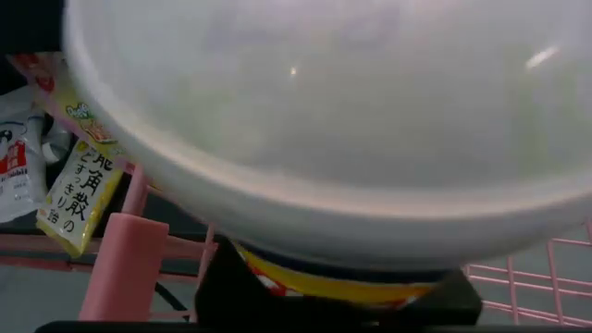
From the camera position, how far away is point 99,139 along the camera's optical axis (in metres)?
0.312

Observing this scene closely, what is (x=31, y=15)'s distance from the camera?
0.813 ft

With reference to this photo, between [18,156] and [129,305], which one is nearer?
[129,305]

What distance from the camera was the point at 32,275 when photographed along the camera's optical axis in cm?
106.3

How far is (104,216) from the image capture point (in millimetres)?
413

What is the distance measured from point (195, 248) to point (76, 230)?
6.87 inches

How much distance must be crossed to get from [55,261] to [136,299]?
113.3 cm

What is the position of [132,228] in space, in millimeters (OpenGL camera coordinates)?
(-73, -28, -136)

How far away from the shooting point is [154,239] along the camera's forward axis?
0.145 meters

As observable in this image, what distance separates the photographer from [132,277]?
0.442 feet

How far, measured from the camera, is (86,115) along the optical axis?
0.282m

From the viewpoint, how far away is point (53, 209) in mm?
432

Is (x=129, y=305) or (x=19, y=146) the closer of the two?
(x=129, y=305)

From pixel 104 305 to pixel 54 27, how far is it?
9.68 inches

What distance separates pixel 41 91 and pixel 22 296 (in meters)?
1.152

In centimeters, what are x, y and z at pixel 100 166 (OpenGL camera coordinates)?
(-27.8, 0.0, -43.1)

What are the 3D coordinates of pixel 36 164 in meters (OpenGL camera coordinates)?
(-0.405, 0.003, -0.473)

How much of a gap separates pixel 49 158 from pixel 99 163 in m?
0.120

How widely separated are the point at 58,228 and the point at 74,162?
0.315 feet

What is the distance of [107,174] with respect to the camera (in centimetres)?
41.9
